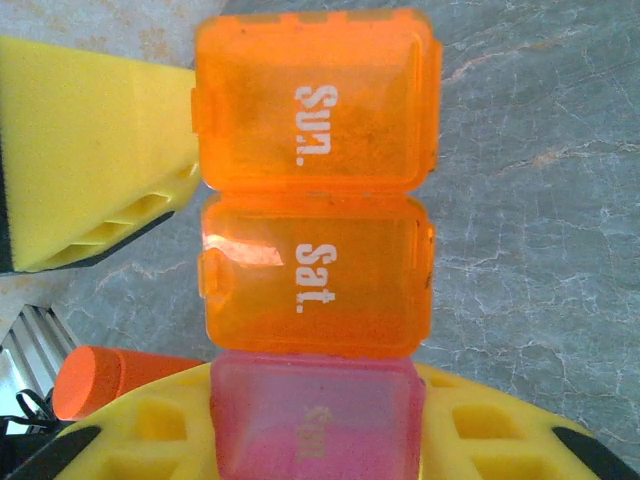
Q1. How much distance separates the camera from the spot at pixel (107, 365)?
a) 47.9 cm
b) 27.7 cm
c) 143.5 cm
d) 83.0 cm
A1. b

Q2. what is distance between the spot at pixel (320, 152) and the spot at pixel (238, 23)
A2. 2.5 cm.

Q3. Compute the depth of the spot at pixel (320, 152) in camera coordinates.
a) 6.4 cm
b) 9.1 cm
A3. a

